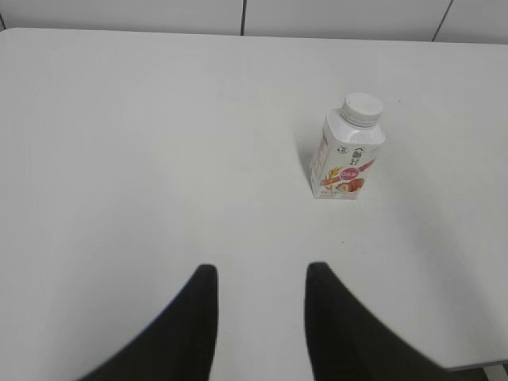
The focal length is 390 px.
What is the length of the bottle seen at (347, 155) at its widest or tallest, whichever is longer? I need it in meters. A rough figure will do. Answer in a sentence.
Measured along its longest side, the bottle seen at (347, 155) is about 0.11 meters.
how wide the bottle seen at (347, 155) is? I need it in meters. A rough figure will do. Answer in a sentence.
Edge to edge, the bottle seen at (347, 155) spans 0.05 meters.
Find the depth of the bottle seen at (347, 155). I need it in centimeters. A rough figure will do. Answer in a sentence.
Along the camera's viewing axis, the bottle seen at (347, 155) is 35 centimeters out.
